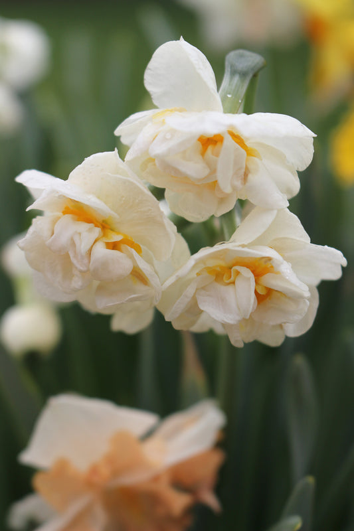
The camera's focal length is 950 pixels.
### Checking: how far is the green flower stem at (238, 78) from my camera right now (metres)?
0.190 m.

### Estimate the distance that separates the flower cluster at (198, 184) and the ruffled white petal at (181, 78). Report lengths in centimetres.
About 2.1 cm, straight-line.

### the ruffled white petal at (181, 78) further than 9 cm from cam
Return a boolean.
True

